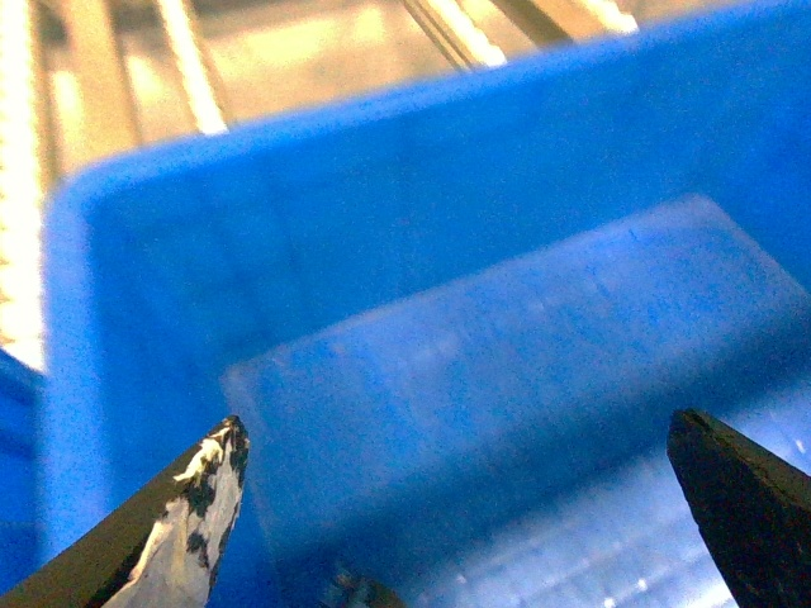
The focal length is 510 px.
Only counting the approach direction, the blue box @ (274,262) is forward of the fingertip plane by 16.2 cm.
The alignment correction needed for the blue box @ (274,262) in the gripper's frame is 7.9 cm to the left and 3.7 cm down.
